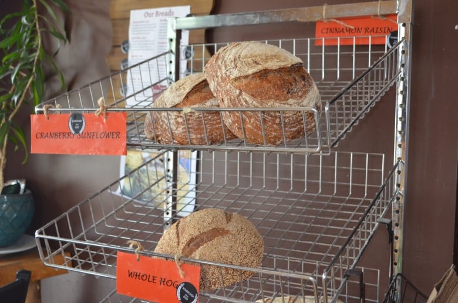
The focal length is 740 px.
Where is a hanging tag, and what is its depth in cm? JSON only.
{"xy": [78, 133], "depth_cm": 144.2}
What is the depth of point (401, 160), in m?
1.592
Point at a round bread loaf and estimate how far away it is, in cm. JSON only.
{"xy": [263, 89], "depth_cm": 136.5}
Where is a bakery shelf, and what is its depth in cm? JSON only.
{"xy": [323, 63], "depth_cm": 184.7}
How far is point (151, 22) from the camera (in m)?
2.232
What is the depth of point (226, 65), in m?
1.427
